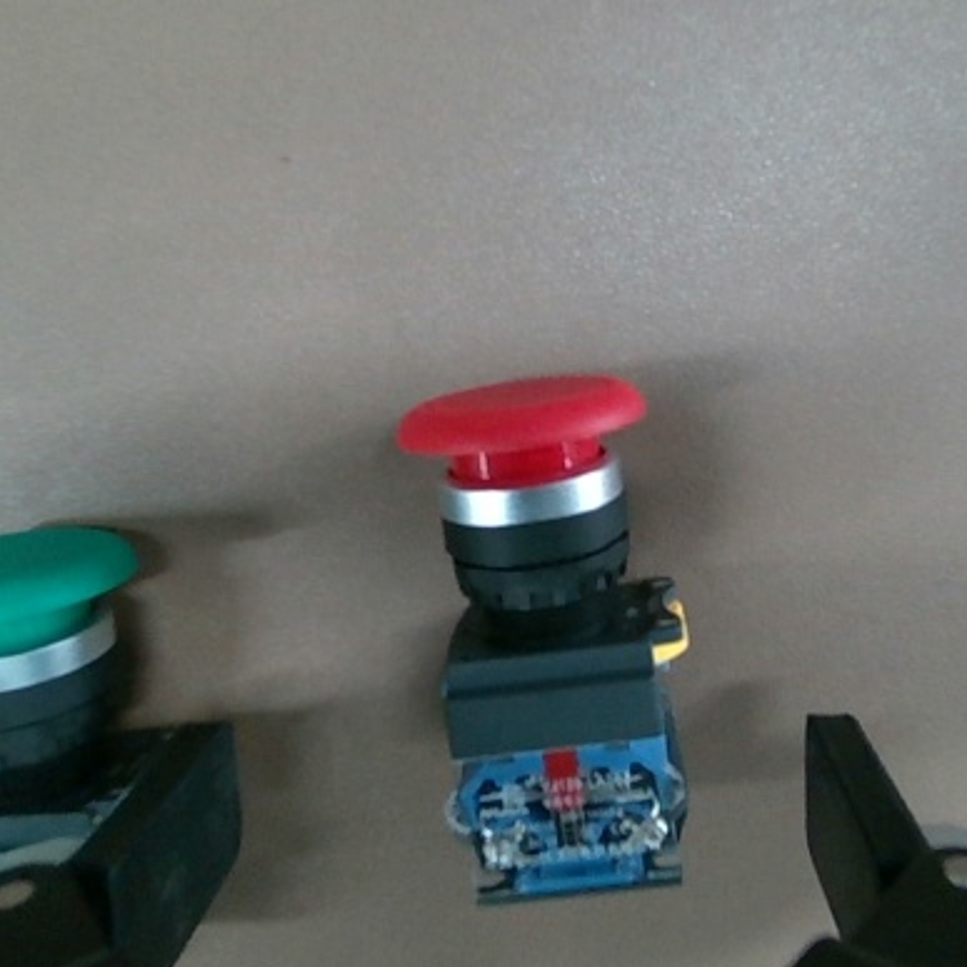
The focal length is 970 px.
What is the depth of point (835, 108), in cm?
16.8
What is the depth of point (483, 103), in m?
0.169
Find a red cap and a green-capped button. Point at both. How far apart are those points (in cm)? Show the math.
Red cap: pixel (520, 431), depth ≈ 14.9 cm
Green-capped button: pixel (11, 593), depth ≈ 15.2 cm
Offset across the image ≈ 8.5 cm
Depth offset = 15.2 − 14.9 = 0.3 cm
Total distance = √(offset across the image² + depth offset²) = √(8.5² + 0.3²) = 8.5 cm
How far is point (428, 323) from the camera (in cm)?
17.2
